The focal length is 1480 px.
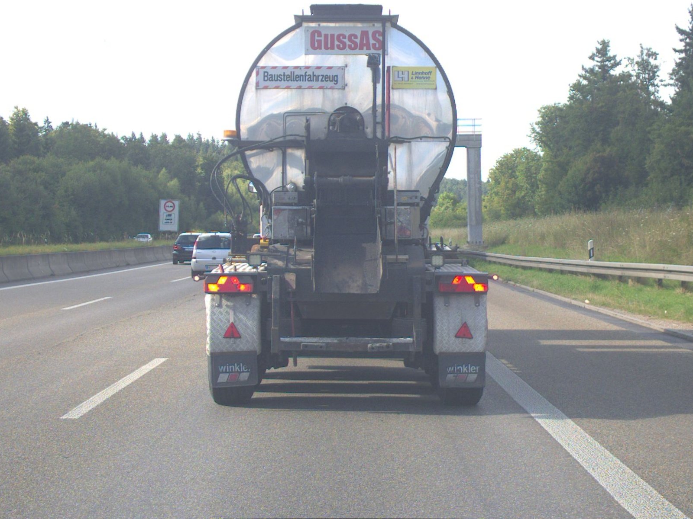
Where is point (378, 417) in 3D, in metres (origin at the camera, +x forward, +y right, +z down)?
(12.42, 0.27, 1.31)

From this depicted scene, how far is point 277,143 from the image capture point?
1287 cm

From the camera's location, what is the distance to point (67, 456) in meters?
10.1

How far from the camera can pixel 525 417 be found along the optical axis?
12289mm

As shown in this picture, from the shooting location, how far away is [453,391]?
40.8 feet

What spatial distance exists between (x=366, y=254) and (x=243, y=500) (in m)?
4.63

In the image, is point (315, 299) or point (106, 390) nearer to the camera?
point (315, 299)

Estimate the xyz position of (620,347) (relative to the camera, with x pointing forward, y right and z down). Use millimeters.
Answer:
(20265, 3742, 1186)

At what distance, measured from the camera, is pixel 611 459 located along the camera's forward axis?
1019cm

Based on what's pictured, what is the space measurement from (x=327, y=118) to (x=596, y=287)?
78.6ft

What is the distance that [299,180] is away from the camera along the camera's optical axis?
43.1 ft

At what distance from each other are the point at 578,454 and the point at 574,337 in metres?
12.1

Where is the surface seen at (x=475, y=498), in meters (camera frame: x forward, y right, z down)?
(8.59, 0.75, 1.38)

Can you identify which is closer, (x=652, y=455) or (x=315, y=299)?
(x=652, y=455)

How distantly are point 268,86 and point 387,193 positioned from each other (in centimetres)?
144

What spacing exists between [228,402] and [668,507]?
5202mm

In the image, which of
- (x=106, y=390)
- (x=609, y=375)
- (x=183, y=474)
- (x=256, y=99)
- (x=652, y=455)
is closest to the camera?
(x=183, y=474)

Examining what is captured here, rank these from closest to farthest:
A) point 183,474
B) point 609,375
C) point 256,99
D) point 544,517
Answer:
point 544,517 < point 183,474 < point 256,99 < point 609,375

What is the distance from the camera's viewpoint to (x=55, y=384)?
15.0 metres

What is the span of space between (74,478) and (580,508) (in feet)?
10.2

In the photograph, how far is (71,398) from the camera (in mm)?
13755

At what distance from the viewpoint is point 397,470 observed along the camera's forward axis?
963cm
